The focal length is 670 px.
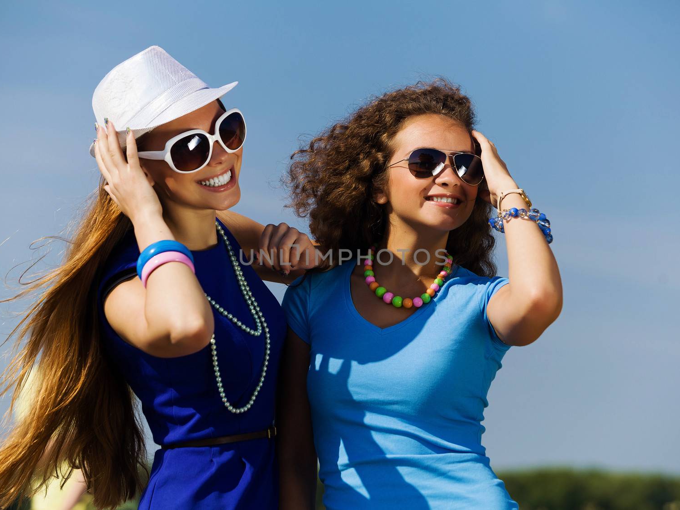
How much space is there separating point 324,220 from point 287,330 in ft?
2.35

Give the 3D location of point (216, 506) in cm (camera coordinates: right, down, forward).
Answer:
(-51, 104, 275)

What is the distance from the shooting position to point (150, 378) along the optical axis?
280 centimetres

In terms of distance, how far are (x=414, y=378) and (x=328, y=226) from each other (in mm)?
1106

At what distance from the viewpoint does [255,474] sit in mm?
2888

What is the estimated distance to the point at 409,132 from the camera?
3.47m

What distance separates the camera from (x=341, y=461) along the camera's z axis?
3.03m

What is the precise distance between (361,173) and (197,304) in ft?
4.79

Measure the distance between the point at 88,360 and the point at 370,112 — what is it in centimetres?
197

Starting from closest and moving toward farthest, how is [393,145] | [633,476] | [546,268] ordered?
[546,268] → [393,145] → [633,476]

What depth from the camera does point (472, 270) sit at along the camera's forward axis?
376 centimetres

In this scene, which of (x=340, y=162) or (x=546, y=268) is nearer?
(x=546, y=268)

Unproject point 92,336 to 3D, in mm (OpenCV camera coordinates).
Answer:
(-1092, 359, 2939)

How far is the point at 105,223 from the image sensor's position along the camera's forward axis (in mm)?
2976

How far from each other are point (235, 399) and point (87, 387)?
0.69 m

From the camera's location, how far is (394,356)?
3.02m

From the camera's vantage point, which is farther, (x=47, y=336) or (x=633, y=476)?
(x=633, y=476)

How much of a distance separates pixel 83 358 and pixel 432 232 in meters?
1.75

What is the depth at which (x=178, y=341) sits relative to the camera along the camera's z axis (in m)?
2.42

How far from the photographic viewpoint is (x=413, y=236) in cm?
341

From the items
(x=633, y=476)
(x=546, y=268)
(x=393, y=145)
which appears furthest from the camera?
(x=633, y=476)

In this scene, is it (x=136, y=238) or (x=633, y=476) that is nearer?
(x=136, y=238)

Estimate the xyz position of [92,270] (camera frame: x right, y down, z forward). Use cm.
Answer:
(-108, 7, 290)
